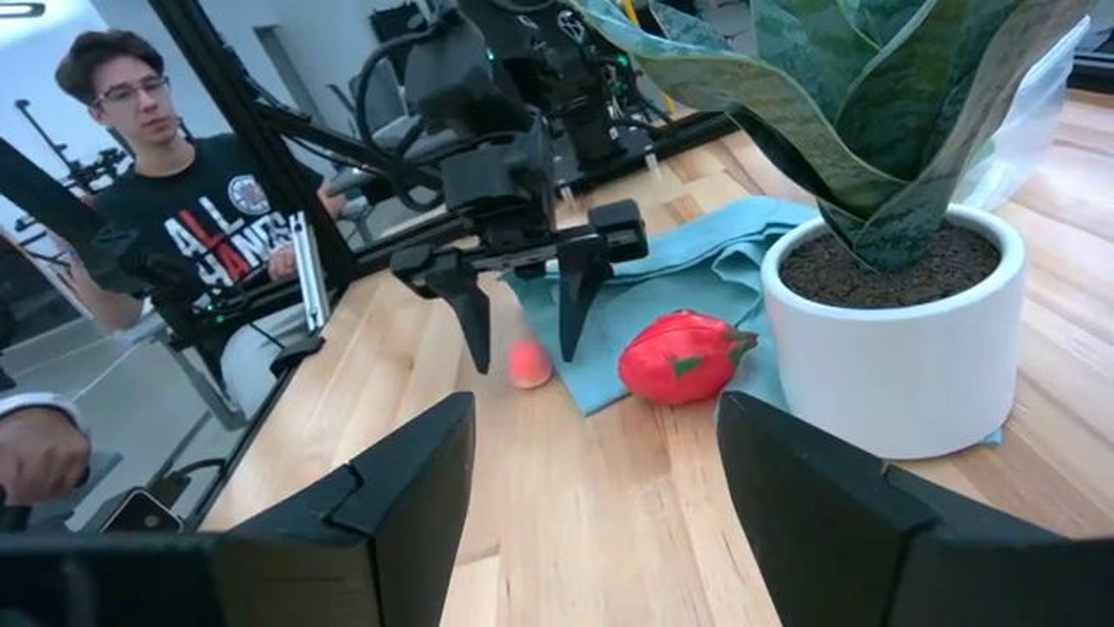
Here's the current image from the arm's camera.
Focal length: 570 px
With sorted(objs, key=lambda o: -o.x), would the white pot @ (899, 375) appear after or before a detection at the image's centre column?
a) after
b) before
b

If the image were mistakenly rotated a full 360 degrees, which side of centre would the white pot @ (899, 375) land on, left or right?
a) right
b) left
a

